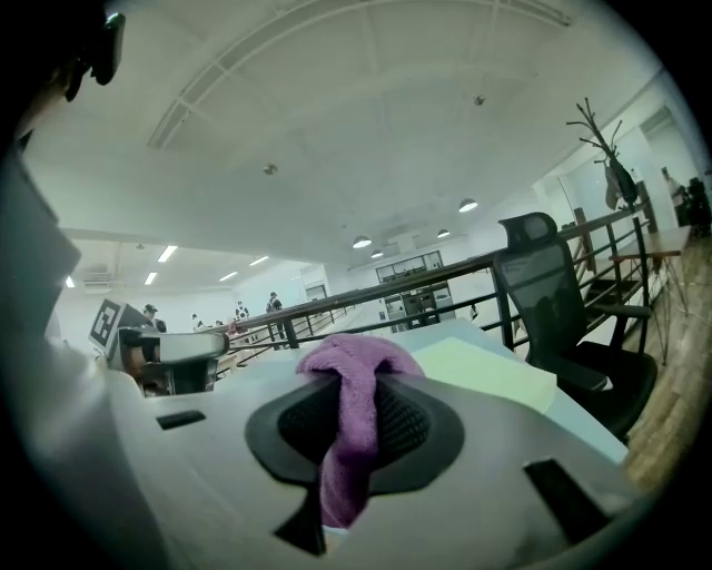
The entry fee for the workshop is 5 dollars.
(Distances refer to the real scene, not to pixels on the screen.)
The spot at x=338, y=357 and the spot at x=429, y=400: distance?

about 5.3 cm

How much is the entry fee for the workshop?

The entry fee is 5 dollars.

Could you estimate how far the cloth seen at x=353, y=416 is from the camera?

about 7.9 cm

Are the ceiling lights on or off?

The ceiling lights are on.

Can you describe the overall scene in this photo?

This is a wide fisheye view of a bright indoor space with white ceilings, hanging lamps and a dark railing. Furniture stands near the railing, and a few people can be seen in the background. In the foreground, a soft fabric item rests by the gripper in front of a pale work surface.

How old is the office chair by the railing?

The photo can't tell its age.

